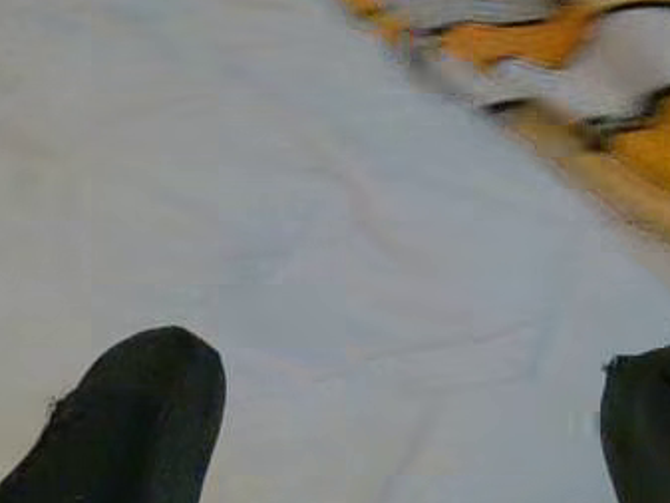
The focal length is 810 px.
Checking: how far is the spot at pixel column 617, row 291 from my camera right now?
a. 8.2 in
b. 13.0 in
b.
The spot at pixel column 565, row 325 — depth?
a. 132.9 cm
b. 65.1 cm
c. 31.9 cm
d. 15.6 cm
c.
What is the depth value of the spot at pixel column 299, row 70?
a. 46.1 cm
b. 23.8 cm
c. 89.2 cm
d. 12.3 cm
a.
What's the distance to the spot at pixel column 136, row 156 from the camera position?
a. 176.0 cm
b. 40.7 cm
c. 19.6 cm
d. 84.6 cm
b.
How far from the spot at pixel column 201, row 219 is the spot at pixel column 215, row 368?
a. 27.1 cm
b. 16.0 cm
a.
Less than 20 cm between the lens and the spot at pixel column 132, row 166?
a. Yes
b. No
b.
